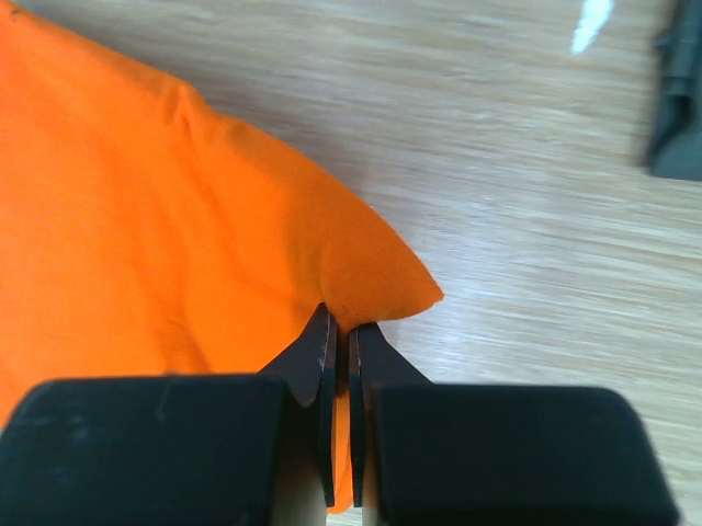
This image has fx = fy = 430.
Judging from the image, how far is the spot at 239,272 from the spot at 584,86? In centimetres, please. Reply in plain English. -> The distance from the spot at 239,272 to the spot at 584,86 is 18.0cm.
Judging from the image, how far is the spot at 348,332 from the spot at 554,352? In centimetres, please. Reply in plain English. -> The distance from the spot at 348,332 to the spot at 554,352 is 16.4cm.
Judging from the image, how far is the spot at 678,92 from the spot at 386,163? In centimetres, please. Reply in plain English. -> The distance from the spot at 678,92 to the spot at 386,163 is 12.6cm.
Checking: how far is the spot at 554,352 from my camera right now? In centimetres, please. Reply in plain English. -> The spot at 554,352 has a depth from the camera of 23.0cm.
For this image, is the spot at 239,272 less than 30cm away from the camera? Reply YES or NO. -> YES
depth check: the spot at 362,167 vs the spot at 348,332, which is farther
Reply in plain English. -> Seen from the camera, of the spot at 362,167 and the spot at 348,332 the further one is the spot at 362,167.
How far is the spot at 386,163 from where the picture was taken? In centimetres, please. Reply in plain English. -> The photo places the spot at 386,163 at a depth of 20.7cm.
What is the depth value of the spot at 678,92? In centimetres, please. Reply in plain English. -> The z-distance from the camera to the spot at 678,92 is 17.9cm.
